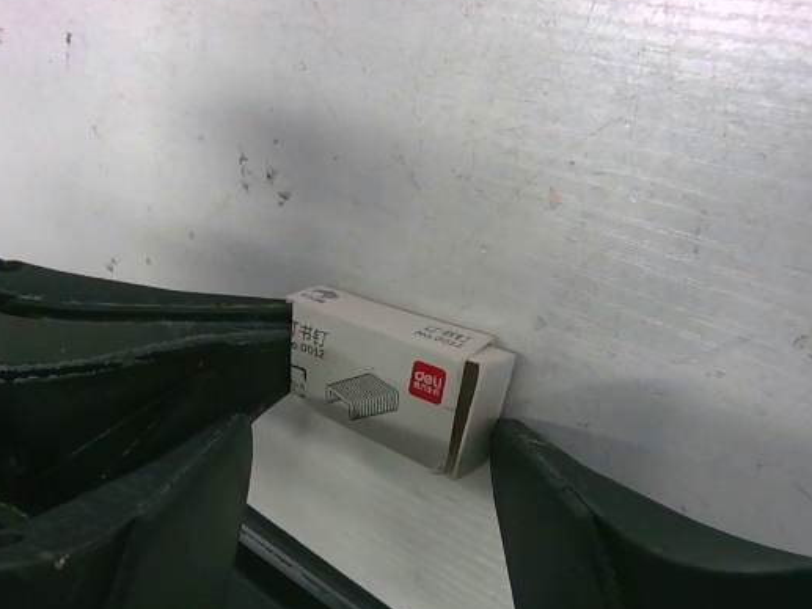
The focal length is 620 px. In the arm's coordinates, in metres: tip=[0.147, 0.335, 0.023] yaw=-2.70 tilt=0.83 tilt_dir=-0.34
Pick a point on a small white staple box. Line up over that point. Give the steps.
Small white staple box: pixel (420, 383)
Going straight down, the gripper lands at: (375, 426)
Gap right in the image ≈ 0.012 m
Gap up in the image ≈ 0.014 m
Image right, in the arm's axes = (cos(yaw), sin(yaw)) = (cos(-2.70), sin(-2.70)) = (-0.904, -0.427)
Image up, in the arm's axes = (-sin(yaw), cos(yaw)) = (0.427, -0.904)
Move = gap right × image right + gap up × image up = 0.012 × (-0.904, -0.427) + 0.014 × (0.427, -0.904) = (-0.005, -0.018) m
Goal = tip + move = (0.147, 0.335) + (-0.005, -0.018) = (0.142, 0.317) m
Distance to move = √((-0.005)² + (-0.018)²) = 0.019 m
Lined up already (within 0.02 m)? 0.019 < 0.02, so yes
